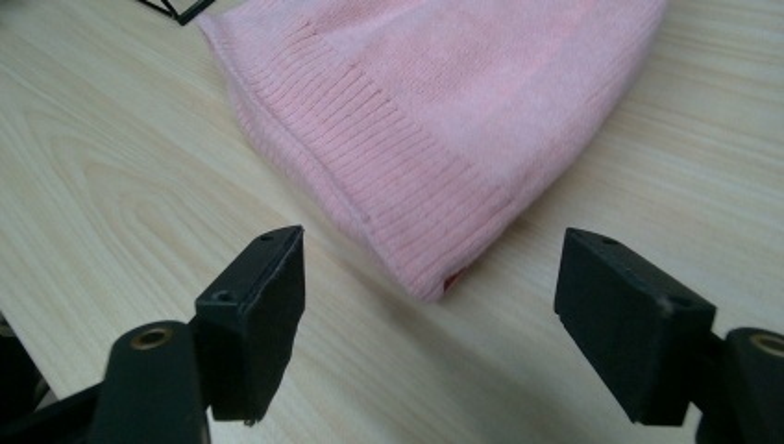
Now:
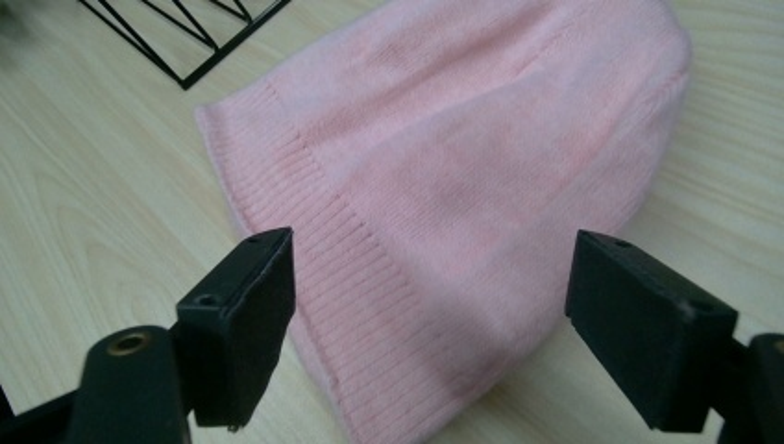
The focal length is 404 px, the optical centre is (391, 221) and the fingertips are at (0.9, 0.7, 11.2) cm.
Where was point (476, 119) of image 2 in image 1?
out of view
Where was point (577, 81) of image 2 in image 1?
out of view
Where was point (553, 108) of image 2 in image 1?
out of view
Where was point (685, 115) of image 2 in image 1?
out of view
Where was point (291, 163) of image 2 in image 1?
[303, 47]
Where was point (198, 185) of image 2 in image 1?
[202, 101]
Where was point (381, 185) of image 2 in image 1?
[397, 52]
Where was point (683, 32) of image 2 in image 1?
out of view
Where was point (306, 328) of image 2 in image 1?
[330, 180]
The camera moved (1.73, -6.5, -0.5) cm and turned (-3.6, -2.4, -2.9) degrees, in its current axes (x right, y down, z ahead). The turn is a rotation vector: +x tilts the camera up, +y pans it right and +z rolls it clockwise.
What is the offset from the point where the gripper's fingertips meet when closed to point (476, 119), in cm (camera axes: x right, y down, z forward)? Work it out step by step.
In image 1: out of view, so can't triangulate
Depth ≈ 16.5 cm
Right of the camera = (x - centre x) × depth / focal length = (476 - 391) × 16.5 / 404 = 3.5 cm
Down from the camera = (y - centre y) × depth / focal length = (119 - 221) × 16.5 / 404 = -4.2 cm
Offset = (right, down, depth) - fingertips = (3.5, -4.2, 16.5) - (0.9, 0.7, 11.2) = (2.6, -4.9, 5.3) cm
If I closed now, would that point be between the fingertips? no
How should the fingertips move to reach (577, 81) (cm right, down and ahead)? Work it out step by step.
In image 1: out of view, so can't triangulate
Depth ≈ 16.1 cm
Right of the camera = (x - centre x) × depth / focal length = (577 - 391) × 16.1 / 404 = 7.4 cm
Down from the camera = (y - centre y) × depth / focal length = (81 - 221) × 16.1 / 404 = -5.6 cm
Offset = (right, down, depth) - fingertips = (7.4, -5.6, 16.1) - (0.9, 0.7, 11.2) = (6.5, -6.3, 4.9) cm
If I closed now, would that point be between the fingertips? no
